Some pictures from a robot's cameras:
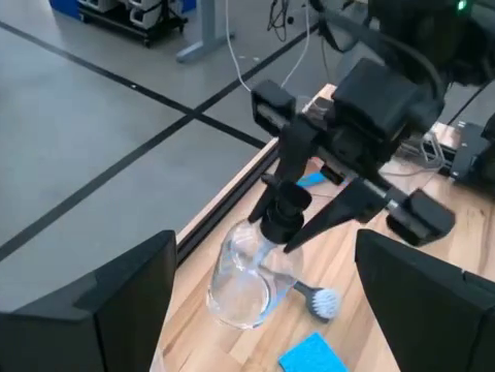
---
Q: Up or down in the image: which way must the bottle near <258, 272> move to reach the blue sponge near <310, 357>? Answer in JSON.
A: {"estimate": "down"}
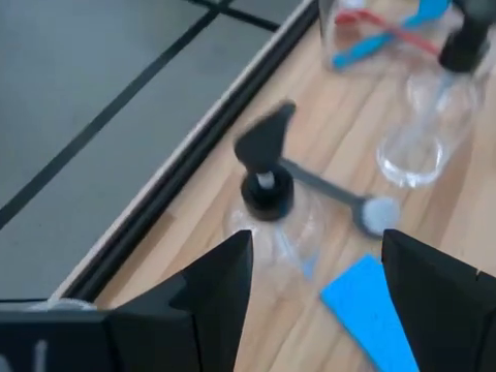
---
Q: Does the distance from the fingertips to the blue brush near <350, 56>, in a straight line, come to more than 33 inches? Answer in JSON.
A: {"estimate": false}
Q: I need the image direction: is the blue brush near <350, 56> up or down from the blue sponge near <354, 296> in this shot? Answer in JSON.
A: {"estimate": "up"}
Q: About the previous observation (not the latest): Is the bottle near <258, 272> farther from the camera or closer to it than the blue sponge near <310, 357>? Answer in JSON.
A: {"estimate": "closer"}
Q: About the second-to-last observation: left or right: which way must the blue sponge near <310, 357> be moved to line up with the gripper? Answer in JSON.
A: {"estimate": "left"}
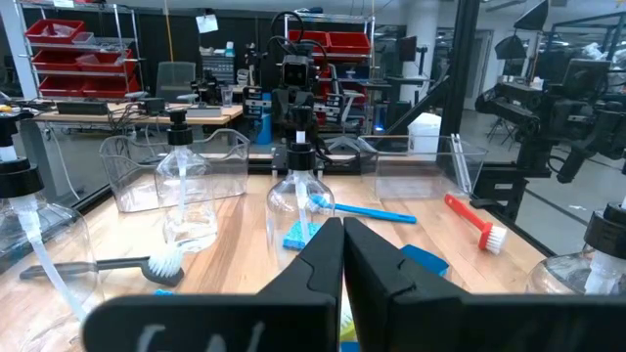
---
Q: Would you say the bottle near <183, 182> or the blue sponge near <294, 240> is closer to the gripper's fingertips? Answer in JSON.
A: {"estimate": "blue sponge"}
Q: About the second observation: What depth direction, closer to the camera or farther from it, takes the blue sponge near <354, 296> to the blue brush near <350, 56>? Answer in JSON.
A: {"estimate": "farther"}
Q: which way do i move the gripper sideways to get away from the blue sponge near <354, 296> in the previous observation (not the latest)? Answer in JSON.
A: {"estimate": "left"}
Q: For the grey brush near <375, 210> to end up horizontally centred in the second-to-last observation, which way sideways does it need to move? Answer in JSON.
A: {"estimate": "left"}
